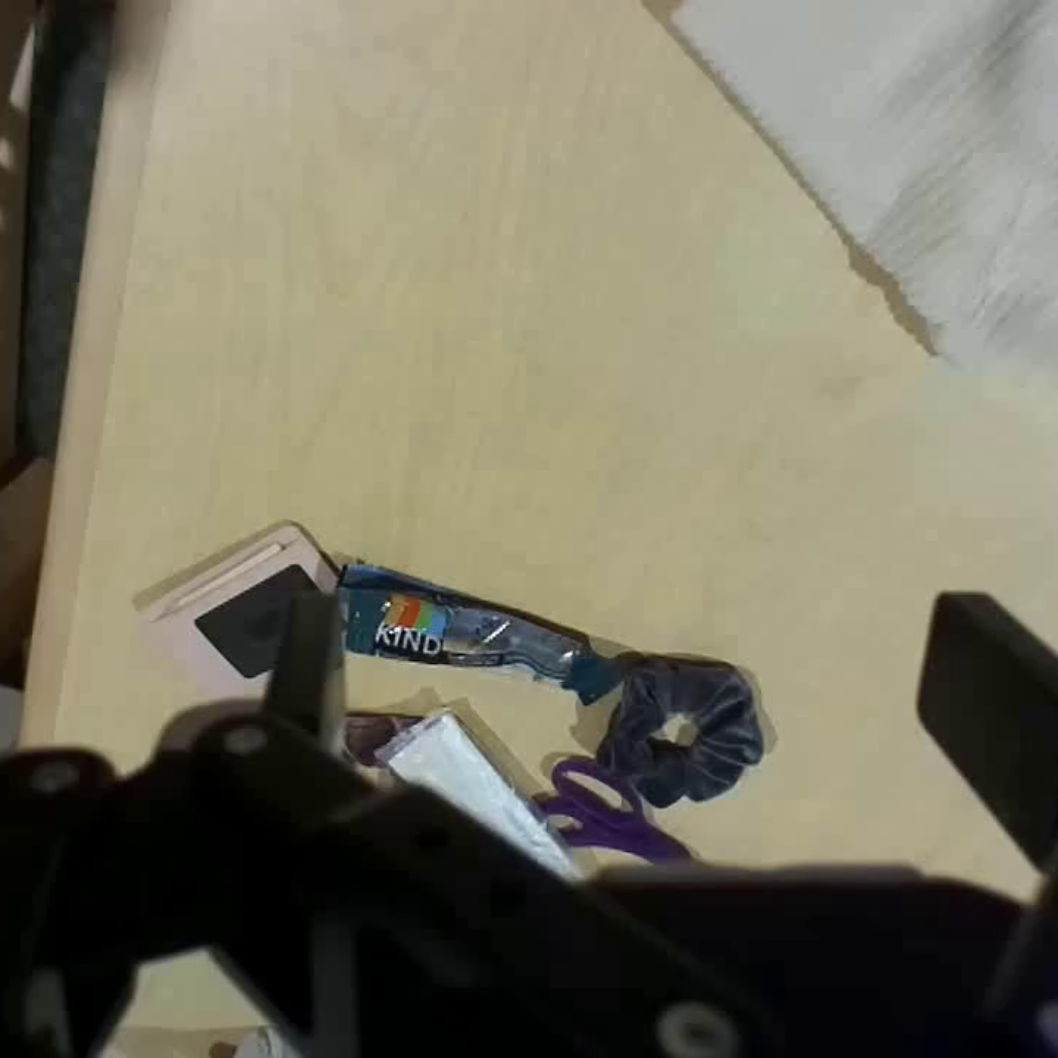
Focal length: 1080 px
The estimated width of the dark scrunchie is 0.086 m.
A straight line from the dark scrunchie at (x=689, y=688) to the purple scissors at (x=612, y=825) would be 0.121 m long.
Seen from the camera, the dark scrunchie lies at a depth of 0.605 m.
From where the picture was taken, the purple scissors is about 0.672 m away.
